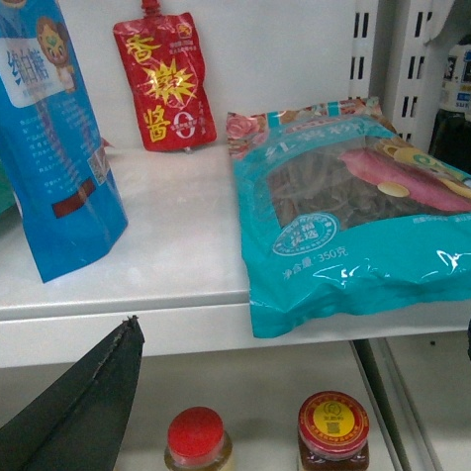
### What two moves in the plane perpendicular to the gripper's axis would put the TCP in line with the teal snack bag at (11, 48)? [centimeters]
14.3 cm left, 5.5 cm up

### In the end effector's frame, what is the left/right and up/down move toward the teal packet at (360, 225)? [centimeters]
4.8 cm right, 4.1 cm down

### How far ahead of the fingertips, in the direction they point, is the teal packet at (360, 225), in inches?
around 5.5 in

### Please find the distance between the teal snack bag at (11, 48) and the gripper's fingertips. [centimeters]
around 22.1 cm

